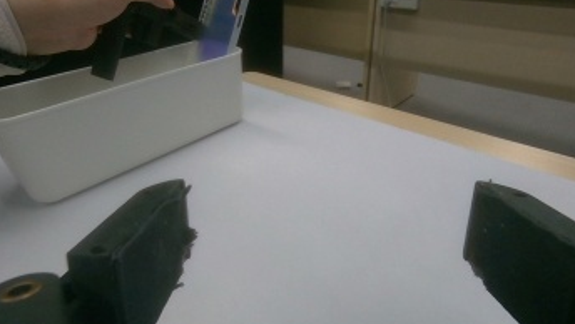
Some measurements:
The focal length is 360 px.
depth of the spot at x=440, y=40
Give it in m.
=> About 1.585 m.
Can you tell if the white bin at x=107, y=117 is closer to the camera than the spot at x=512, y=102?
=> Yep.
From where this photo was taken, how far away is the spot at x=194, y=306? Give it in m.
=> About 0.249 m.
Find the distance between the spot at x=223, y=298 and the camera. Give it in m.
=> About 0.253 m.
